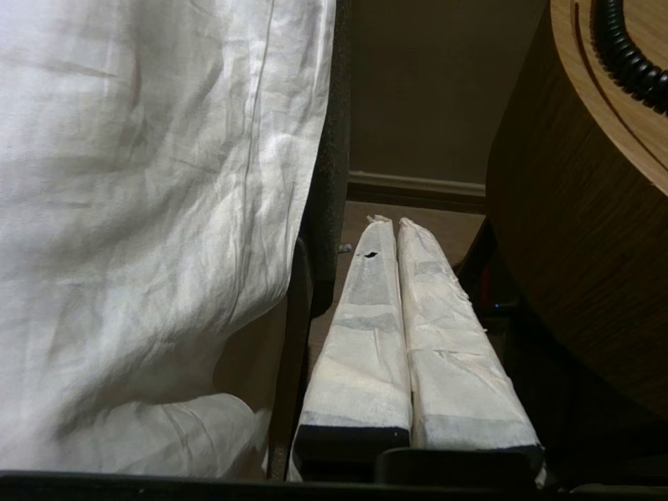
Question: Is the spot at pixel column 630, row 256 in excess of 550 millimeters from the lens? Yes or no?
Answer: No

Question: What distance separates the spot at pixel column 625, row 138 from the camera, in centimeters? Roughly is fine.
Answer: 22 centimeters

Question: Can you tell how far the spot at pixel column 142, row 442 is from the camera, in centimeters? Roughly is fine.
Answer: 17 centimeters

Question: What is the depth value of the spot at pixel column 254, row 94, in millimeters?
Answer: 222 millimeters

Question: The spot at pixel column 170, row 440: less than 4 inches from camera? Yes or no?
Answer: No

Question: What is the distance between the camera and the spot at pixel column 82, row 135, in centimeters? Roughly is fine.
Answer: 15 centimeters

